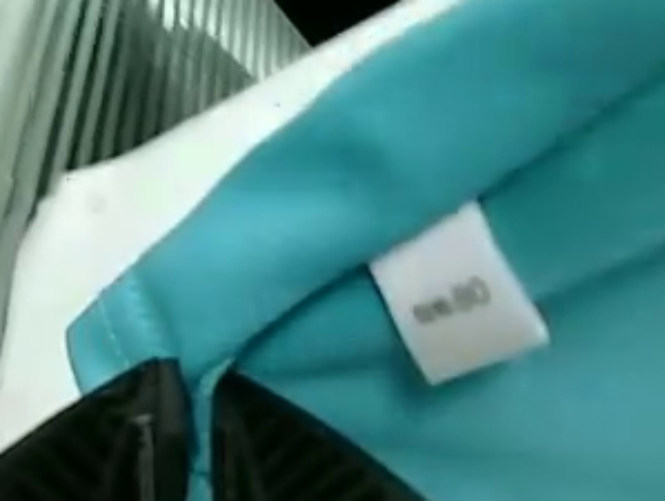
**Question:** Find the distance between the white size tag seen at x=459, y=295 and the camera.
**Answer:** 0.136 metres

**Question:** Give the 3D distance separating the point at x=483, y=85 and the white size tag seen at x=459, y=295.
**Answer:** 0.028 metres

**Question:** Is the point at x=203, y=3 further back in the scene than the point at x=41, y=490?
**Answer:** yes

**Question:** how far away is the point at x=136, y=484 from the point at x=94, y=441
**Answer:** 0.008 metres

**Question:** Give the depth of the point at x=94, y=441 relative to the camera.
**Answer:** 0.112 metres

**Question:** Compare the point at x=27, y=417 with the point at x=439, y=205: which one is closer to the camera?
**Answer:** the point at x=439, y=205

**Question:** How far does the camera sit from the point at x=483, y=85?
**Answer:** 0.128 metres

**Question:** 0.06 metres — is the point at x=136, y=484 closer than that to the camera?
**Answer:** no

